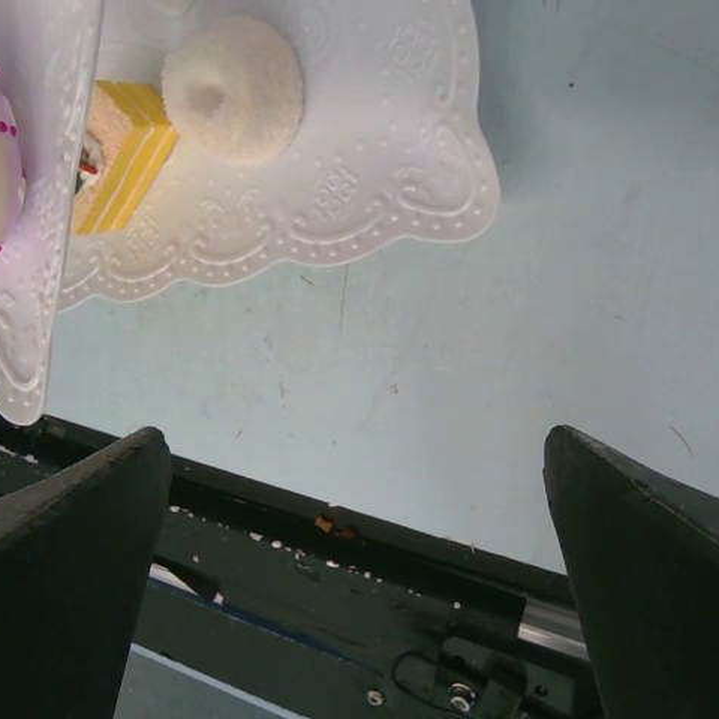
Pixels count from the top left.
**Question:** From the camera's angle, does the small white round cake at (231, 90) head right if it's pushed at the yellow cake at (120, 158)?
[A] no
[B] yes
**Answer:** A

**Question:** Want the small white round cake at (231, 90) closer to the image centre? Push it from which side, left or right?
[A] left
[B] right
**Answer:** A

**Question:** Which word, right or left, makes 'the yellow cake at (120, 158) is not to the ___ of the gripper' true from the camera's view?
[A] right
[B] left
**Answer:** A

